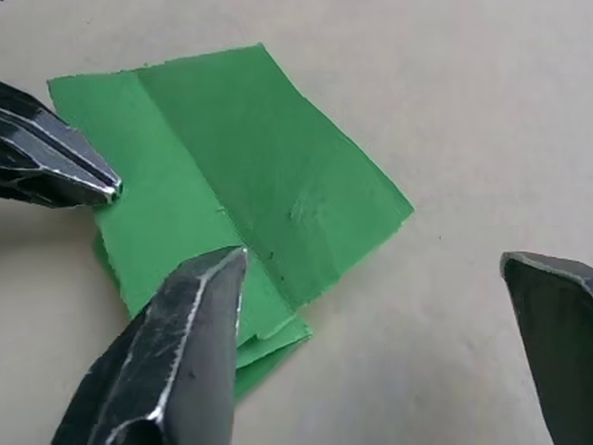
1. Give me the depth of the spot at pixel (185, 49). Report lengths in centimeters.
20.7
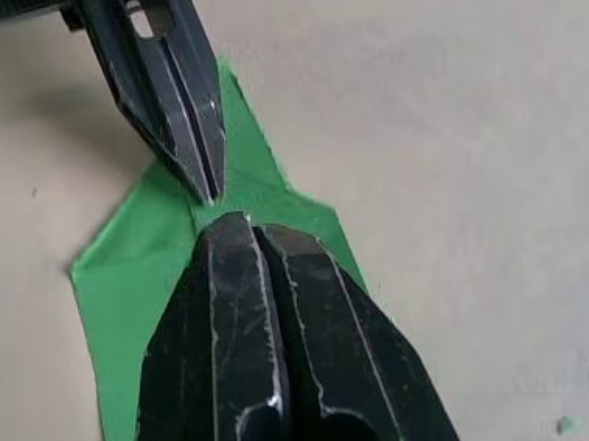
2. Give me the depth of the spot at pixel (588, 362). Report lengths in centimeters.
17.0
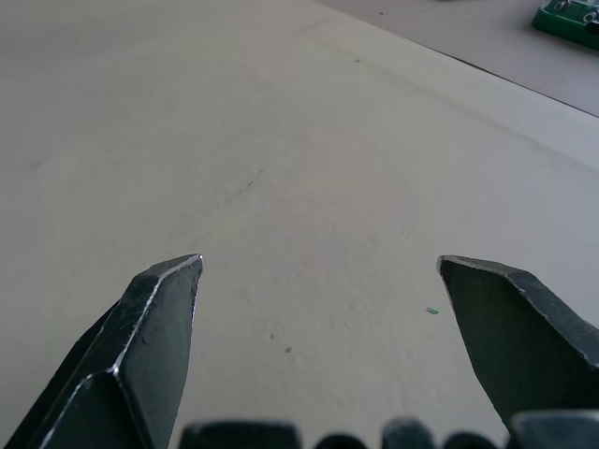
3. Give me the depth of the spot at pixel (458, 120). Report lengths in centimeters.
21.4
